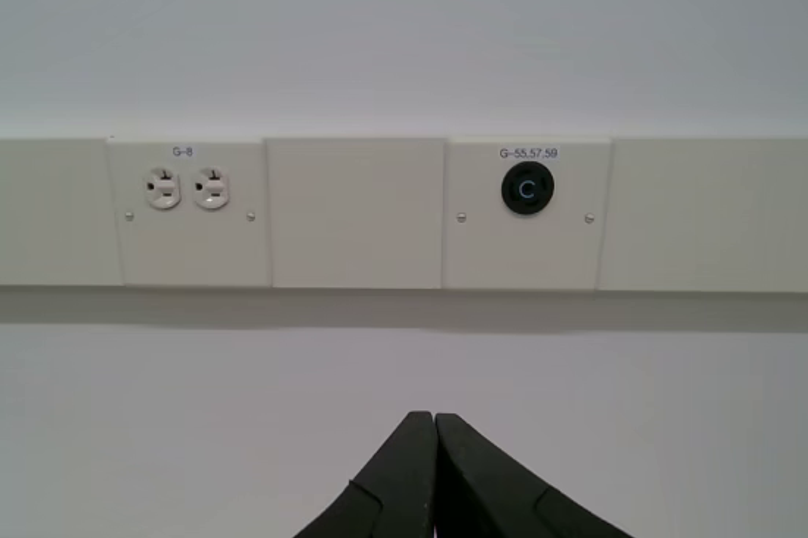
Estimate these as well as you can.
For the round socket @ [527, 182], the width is 4 cm.
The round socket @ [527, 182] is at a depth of 42 cm.
